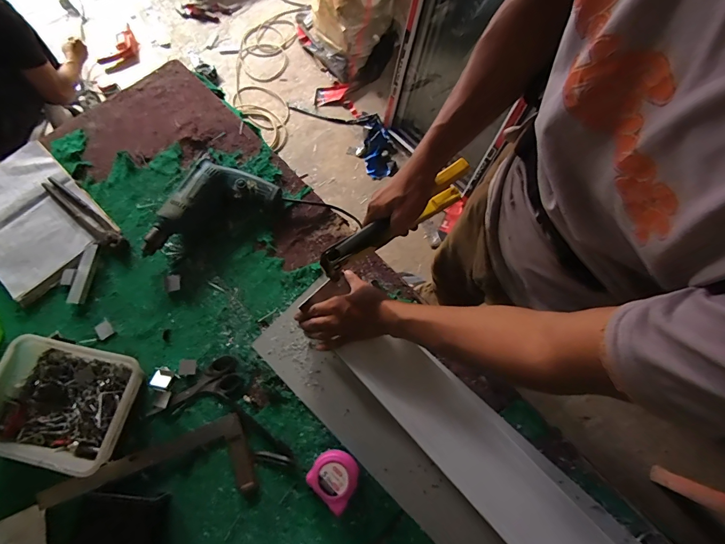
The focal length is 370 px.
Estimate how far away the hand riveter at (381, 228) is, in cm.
53.5
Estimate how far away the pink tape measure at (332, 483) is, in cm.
53.9
